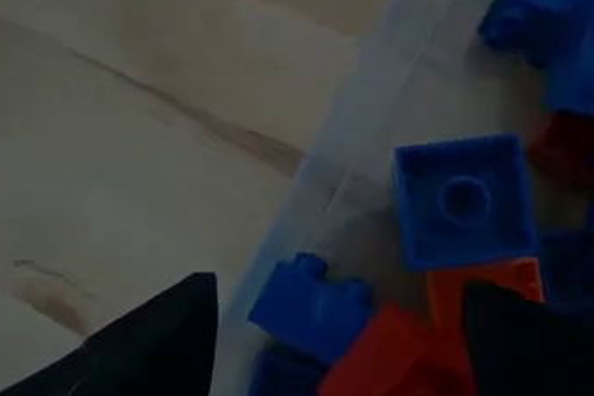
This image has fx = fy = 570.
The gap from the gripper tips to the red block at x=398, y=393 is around 4 cm.
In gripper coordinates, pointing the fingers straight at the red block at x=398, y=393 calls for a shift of 2 cm right and 4 cm down.
